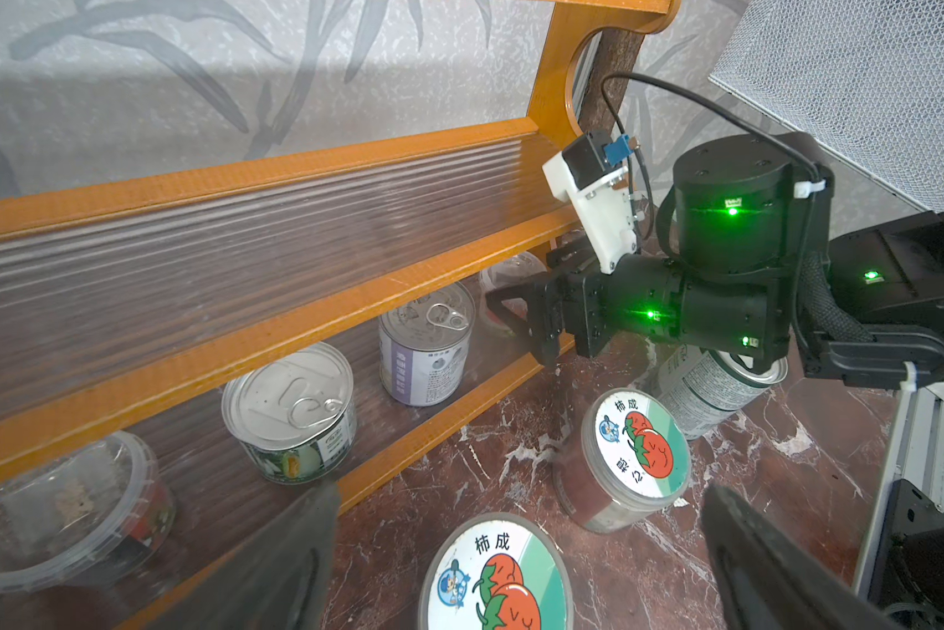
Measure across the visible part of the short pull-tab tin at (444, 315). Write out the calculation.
Physical size: about 3.3 cm
Opposite edges: (426, 311), (467, 321)
Size in the image = sqrt((467 - 426)^2 + (321 - 311)^2) = 42 px
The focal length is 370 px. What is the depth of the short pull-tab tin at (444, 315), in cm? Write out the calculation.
Depth = focal length * physical size / size in the image = 370 * 3.3 / 42 = 29.1 cm
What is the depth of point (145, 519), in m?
0.204
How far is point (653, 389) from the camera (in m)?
0.425
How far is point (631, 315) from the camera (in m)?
0.271
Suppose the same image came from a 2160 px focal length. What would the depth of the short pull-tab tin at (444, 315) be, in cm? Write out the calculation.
Depth = focal length * physical size / size in the image = 2160 * 3.3 / 42 = 169.7 cm
